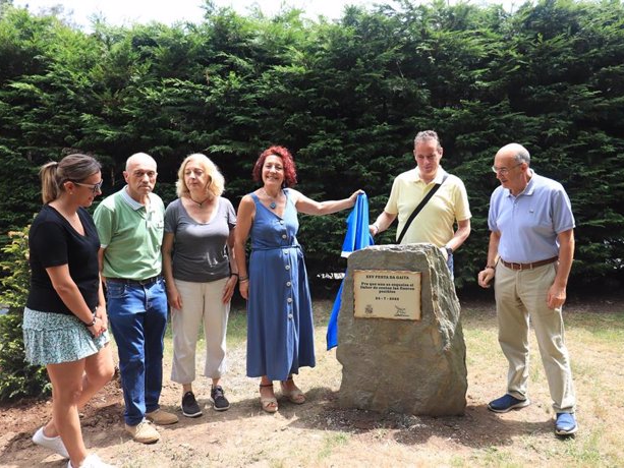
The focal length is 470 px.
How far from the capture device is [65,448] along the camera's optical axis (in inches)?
112

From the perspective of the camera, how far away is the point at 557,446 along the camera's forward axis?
3.08 metres

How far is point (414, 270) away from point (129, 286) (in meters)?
1.99

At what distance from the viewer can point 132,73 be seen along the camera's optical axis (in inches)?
284

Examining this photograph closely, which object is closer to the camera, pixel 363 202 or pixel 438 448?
pixel 438 448

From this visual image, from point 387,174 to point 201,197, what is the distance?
413 cm

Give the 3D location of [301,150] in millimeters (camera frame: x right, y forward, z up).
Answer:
(-150, 6900, 1239)

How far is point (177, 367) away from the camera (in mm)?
3628

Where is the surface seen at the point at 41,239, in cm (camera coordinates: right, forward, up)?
(-139, 242, -3)

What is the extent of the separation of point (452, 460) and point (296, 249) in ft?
5.95

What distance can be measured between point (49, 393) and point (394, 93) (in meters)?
5.78

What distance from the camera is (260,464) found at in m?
2.93

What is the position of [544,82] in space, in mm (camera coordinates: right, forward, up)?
(3450, 6916, 2247)

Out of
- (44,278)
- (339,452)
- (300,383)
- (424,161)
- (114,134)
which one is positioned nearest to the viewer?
(44,278)

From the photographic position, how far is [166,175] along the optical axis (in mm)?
7633

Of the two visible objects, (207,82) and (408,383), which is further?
(207,82)

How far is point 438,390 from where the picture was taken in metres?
3.38

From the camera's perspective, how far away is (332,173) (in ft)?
23.3

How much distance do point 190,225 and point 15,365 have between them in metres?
2.02

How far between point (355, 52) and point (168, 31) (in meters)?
2.94

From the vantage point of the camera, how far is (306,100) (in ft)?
23.3

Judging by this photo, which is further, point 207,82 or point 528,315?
point 207,82

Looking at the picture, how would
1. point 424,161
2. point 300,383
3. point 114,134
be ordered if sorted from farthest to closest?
point 114,134 > point 300,383 > point 424,161
